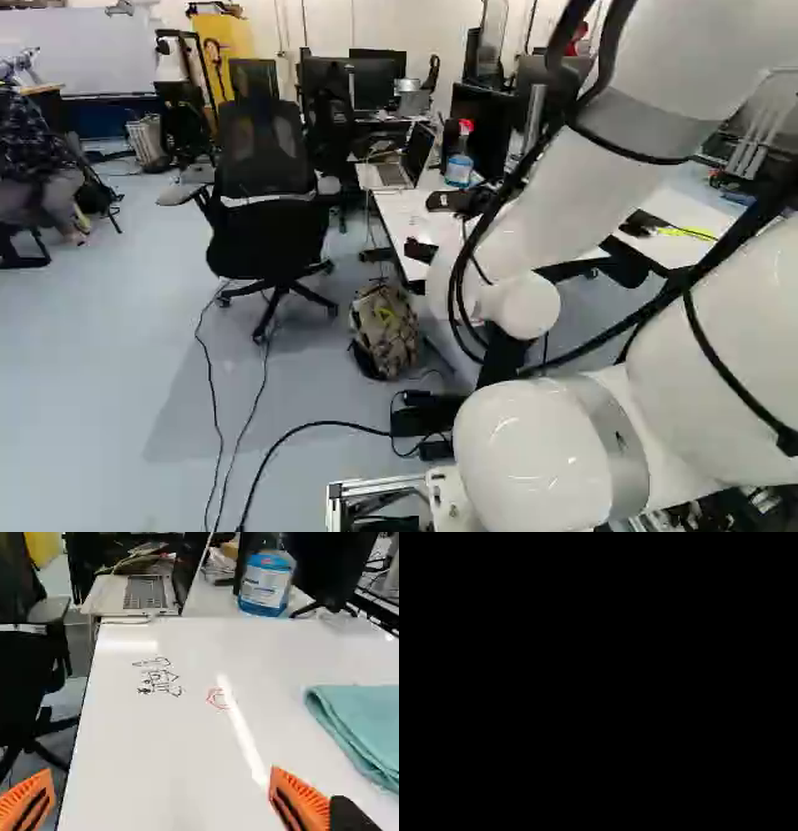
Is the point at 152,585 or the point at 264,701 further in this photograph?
the point at 152,585

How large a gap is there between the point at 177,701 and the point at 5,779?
113.3 centimetres

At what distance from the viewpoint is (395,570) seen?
2.694ft

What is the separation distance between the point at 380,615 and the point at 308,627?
0.24 m

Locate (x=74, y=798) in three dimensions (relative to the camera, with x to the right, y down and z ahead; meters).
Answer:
(-0.112, 0.104, 0.224)

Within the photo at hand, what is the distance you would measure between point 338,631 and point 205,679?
358 millimetres

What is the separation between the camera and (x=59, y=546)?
4841 mm

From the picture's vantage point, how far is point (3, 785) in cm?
103.2

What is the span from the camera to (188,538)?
78.9cm

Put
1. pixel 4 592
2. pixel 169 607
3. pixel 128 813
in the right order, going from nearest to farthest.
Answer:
pixel 128 813 → pixel 169 607 → pixel 4 592

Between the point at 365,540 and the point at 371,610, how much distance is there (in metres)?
0.27

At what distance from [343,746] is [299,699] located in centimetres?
9.3

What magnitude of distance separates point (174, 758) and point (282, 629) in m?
0.43

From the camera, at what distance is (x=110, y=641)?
19.69 inches

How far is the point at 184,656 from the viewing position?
47.7 centimetres

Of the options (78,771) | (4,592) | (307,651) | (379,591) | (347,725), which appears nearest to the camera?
(78,771)

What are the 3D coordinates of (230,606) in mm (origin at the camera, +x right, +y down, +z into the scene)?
(72, -183, 722)

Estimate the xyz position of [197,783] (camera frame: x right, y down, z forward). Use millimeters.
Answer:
(-2, 98, 258)

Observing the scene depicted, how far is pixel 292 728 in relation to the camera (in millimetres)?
348

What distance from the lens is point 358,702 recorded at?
1.252ft

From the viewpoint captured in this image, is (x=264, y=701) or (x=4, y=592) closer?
(x=264, y=701)

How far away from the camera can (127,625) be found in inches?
22.39

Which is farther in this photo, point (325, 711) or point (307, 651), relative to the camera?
point (307, 651)
